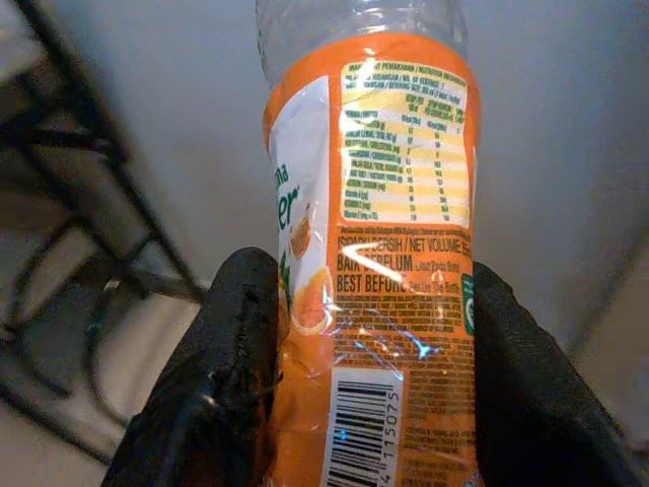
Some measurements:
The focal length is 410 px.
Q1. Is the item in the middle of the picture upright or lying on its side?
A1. It is upright.

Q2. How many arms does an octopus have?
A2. Eight arms

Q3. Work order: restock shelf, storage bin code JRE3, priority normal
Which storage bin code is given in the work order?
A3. JRE3

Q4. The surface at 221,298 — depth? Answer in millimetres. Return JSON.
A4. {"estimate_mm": 71}

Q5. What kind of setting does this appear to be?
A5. Indoors, against a pale backdrop

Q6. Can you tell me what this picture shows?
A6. Two black gripper fingers are holding a clear plastic bottle with an orange label, with a blurry pale background and a dark metal frame on the left.

